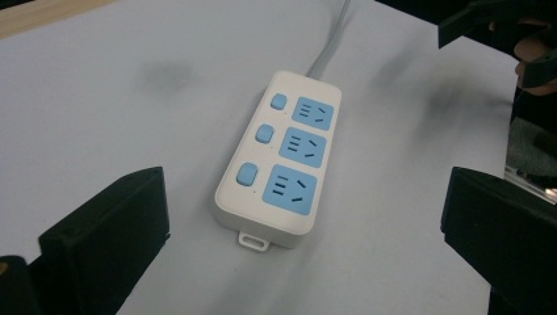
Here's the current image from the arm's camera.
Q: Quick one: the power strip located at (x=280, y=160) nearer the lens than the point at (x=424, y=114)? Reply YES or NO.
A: YES.
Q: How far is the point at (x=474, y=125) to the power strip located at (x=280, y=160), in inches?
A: Approx. 10.0 inches.
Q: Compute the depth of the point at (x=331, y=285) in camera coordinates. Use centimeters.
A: Approx. 19.9 centimeters.
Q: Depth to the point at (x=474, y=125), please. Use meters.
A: Approx. 0.329 meters.
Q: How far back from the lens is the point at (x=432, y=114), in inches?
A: Approx. 13.0 inches.
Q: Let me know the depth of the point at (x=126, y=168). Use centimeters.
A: Approx. 22.9 centimeters.
